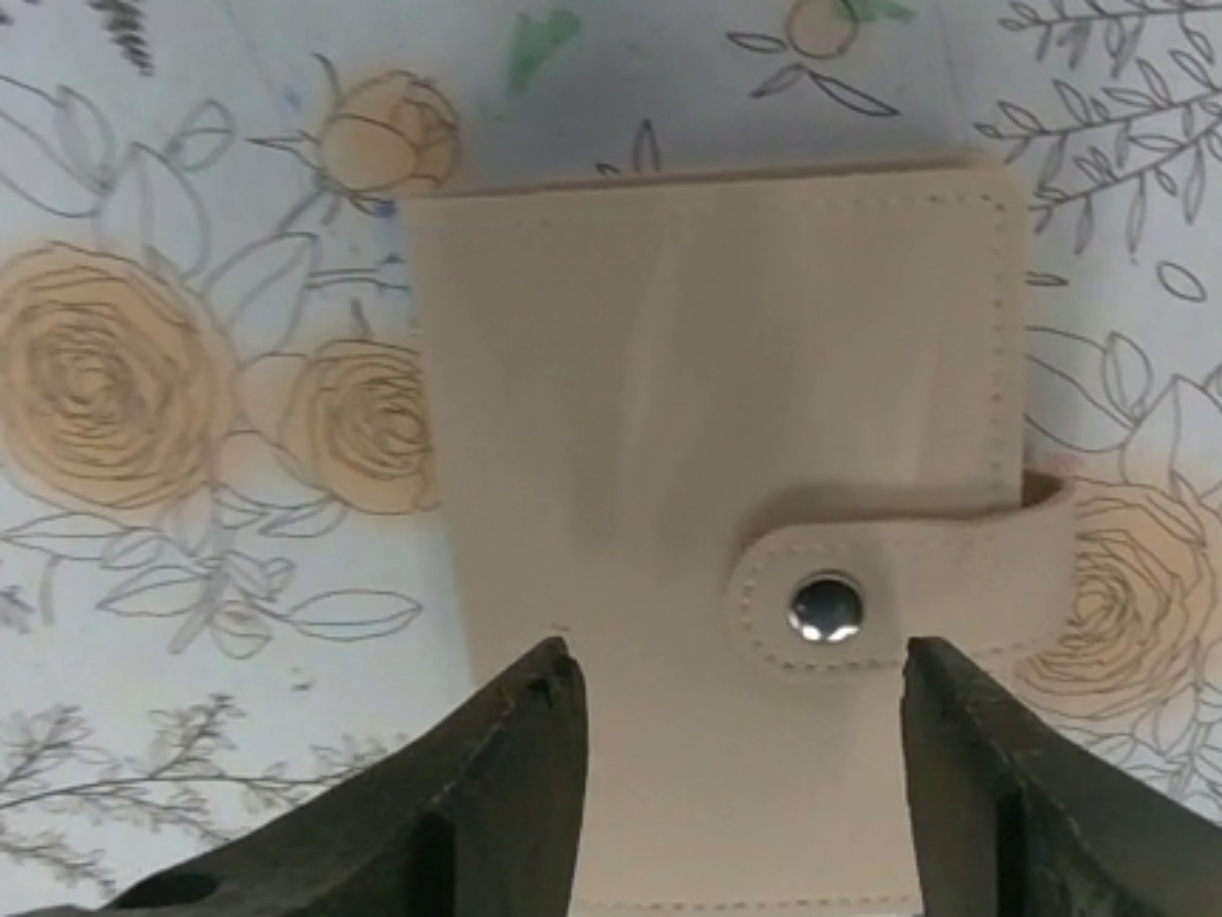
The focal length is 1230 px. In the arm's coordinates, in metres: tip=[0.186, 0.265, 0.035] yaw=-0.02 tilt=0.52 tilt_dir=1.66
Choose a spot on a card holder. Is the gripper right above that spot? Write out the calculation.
Card holder: pixel (728, 391)
Going straight down, the gripper lands at: (749, 634)
Offset right in the picture: about -0.002 m
Offset up in the picture: about 0.031 m
Picture right, in the arm's axes = (cos(yaw), sin(yaw)) = (cos(-0.02), sin(-0.02)) = (1.000, -0.020)
Picture up, in the arm's axes = (-sin(yaw), cos(yaw)) = (0.020, 1.000)
Move = offset right * picture right + offset up * picture up = -0.002 * (1.000, -0.020) + 0.031 * (0.020, 1.000) = (-0.001, 0.031) m
New position = tip + move = (0.186, 0.265) + (-0.001, 0.031) = (0.185, 0.296) m
Length of the move = sqrt((-0.001)^2 + 0.031^2) = 0.031 m
Lined up (within 0.02 m)? 0.031 >= 0.02, so no
